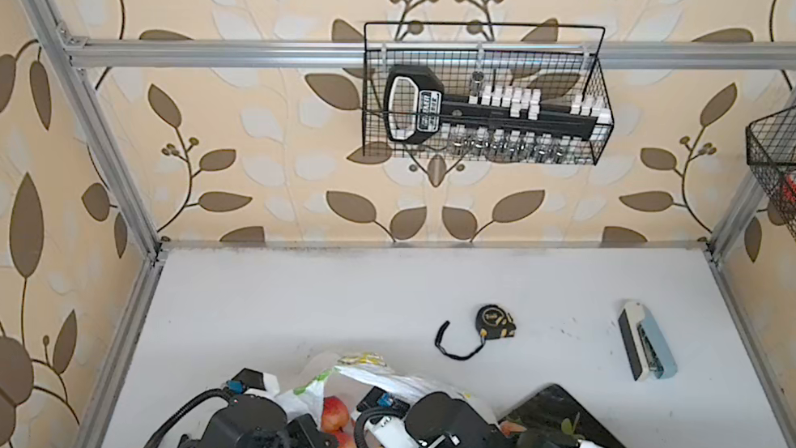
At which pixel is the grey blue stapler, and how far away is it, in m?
(641, 339), 1.042 m
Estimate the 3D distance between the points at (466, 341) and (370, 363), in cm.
40.8
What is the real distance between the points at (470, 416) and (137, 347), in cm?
74.0
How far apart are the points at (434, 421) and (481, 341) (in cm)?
50.1
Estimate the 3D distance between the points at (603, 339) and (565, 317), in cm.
7.7
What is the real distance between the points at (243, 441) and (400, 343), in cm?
58.2
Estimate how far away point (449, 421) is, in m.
0.570
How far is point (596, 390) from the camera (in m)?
1.002
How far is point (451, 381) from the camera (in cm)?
102.9
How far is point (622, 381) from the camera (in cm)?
102.3
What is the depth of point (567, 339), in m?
1.085
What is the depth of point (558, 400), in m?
0.992
